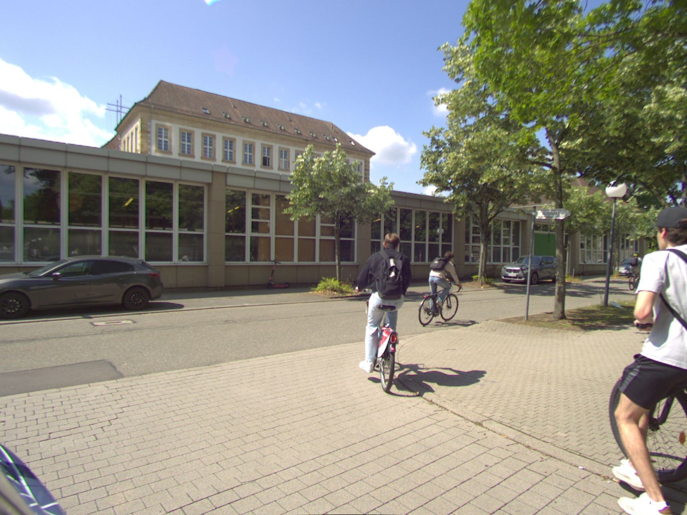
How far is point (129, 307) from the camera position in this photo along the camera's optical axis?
39.3 feet

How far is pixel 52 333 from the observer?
9.79 metres

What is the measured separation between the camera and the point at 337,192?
52.6 ft

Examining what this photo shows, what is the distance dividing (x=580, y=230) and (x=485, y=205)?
503 inches

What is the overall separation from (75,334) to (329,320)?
5.99m

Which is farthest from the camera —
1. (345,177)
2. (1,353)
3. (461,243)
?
(461,243)

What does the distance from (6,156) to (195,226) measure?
17.1 metres

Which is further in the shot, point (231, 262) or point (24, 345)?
point (231, 262)

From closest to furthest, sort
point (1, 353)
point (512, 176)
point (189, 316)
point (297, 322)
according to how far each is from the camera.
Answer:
point (1, 353) < point (297, 322) < point (189, 316) < point (512, 176)

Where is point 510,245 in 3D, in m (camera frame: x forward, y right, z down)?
(30.22, 11.90, -0.83)

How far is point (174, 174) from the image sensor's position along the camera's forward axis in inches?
629

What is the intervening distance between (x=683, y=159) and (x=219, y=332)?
15.1 meters

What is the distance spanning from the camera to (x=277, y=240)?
19.2m

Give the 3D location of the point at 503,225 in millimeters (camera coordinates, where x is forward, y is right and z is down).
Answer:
(29744, 11231, -2167)

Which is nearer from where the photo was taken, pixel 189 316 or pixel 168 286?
pixel 189 316

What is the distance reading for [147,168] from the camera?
15389 millimetres

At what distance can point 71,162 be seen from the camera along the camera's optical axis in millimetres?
14068

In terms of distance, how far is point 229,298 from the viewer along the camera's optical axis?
17020mm

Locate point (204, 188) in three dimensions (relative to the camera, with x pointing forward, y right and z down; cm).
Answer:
(1666, -536, -260)

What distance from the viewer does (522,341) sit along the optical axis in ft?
28.7

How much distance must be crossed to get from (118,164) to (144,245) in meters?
2.91

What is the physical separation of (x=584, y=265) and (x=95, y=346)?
38907 mm

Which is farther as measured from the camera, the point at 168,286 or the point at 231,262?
the point at 231,262
